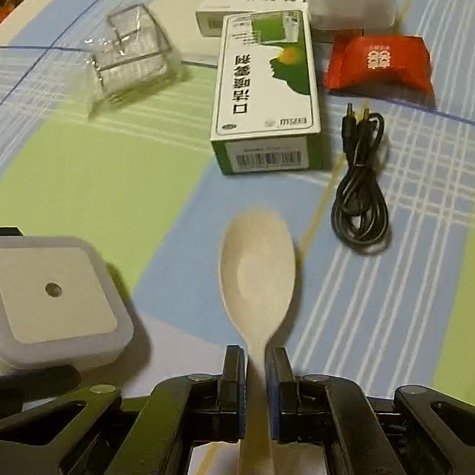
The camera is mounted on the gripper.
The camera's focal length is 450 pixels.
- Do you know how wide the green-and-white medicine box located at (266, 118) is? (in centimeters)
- Best guess: 5.5 cm.
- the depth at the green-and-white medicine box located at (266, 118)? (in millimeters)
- I'd say 220 mm.
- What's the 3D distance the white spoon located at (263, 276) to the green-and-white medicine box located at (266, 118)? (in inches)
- Around 3.5 in, point to point.
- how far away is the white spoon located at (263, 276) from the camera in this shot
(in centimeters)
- The camera is 17.9 cm from the white spoon located at (263, 276).
